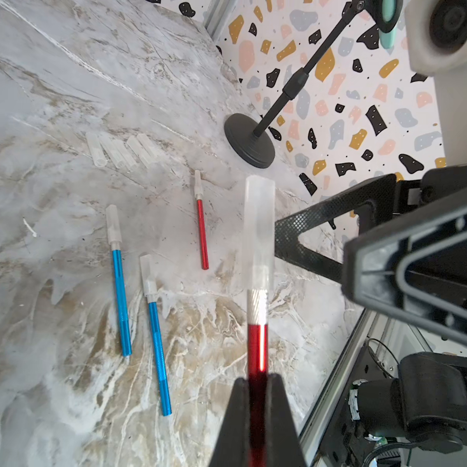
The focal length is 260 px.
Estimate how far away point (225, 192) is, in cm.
41.0
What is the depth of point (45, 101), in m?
0.29
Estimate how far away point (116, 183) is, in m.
0.30
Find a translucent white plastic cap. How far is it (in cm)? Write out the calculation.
Pixel: (258, 248)
Edges: (257, 289), (260, 176)
Size in the image = sqrt((260 - 257)^2 + (289 - 176)^2) = 113 px
Actual size: about 4.0 cm
Distance = focal length * actual size / size in the image = 260 * 4.0 / 113 = 9.2 cm
